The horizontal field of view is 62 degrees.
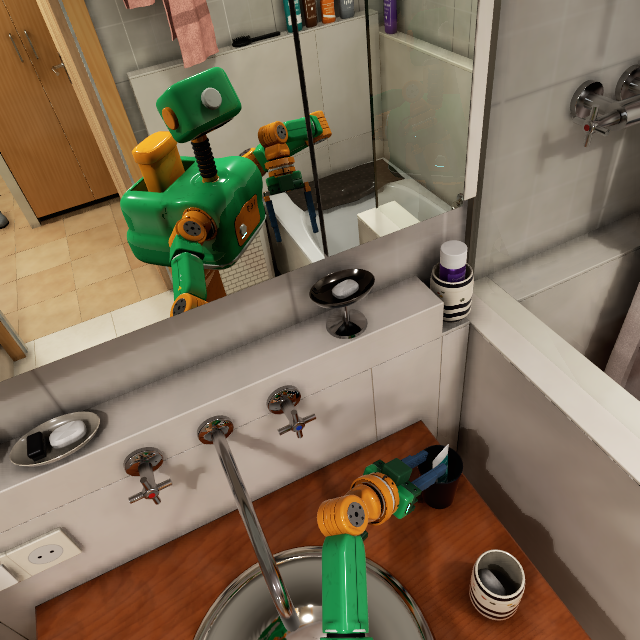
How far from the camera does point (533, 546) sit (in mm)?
1095

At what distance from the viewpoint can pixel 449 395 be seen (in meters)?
1.111

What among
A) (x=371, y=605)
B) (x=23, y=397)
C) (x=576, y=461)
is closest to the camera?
(x=23, y=397)

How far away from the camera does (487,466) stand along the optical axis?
3.786 feet

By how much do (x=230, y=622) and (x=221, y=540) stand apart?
0.444 feet

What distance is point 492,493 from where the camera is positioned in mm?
1183

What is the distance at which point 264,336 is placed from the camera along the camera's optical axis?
0.910 meters

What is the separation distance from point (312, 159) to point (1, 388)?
0.547 metres

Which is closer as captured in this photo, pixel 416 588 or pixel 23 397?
pixel 23 397

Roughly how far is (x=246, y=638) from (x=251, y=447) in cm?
33.1

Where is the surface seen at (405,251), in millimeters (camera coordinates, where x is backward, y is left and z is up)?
(-934, -152, 121)

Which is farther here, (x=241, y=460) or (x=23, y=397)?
(x=241, y=460)

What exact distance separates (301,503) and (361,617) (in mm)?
379

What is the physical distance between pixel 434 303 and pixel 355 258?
160mm

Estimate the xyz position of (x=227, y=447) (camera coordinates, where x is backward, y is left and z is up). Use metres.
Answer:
(-0.820, 0.144, -0.198)

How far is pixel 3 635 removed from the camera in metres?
0.943

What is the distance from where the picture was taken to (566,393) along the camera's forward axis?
841 mm

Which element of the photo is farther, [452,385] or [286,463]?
[452,385]

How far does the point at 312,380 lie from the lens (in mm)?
890

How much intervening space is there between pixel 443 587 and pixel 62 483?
0.626 metres

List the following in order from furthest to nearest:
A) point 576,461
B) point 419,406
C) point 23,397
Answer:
point 419,406 > point 576,461 > point 23,397

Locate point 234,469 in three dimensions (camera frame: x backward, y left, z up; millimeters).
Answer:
(-789, 128, -224)

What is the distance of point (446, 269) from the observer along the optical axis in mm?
919
